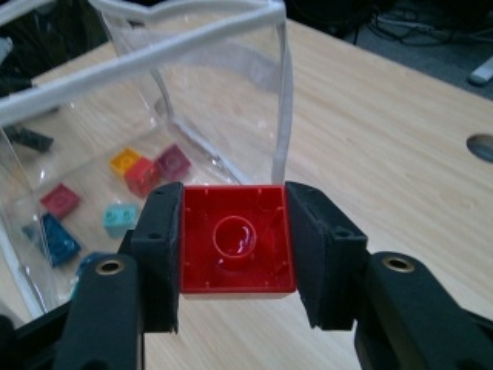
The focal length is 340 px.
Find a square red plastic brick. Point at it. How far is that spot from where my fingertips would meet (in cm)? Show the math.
Where the fingertips would meet: pixel (230, 204), depth ≈ 11.2 cm
Square red plastic brick: pixel (60, 201), depth ≈ 36.5 cm
Forward = object depth - fingertip depth = 36.5 - 11.2 = 25.3 cm
Right of the fingertips ≈ -16.6 cm
Down from the fingertips ≈ 1.1 cm
Straight-line distance = sqrt(forward^2 + right^2 + down^2) = sqrt(25.3^2 + (-16.6)^2 + 1.1^2) = 30.3 cm
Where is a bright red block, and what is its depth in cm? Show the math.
Pixel: (142, 174)
Edges: (130, 190), (155, 165)
Size in pixels = sqrt((155 - 130)^2 + (190 - 165)^2) = 35 px
Real size ≈ 3.9 cm
Depth = focal length * real size / size in pixels = 340 * 3.9 / 35 = 37.9 cm
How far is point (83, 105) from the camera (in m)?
0.480
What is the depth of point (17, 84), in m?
0.438
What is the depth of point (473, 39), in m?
1.594
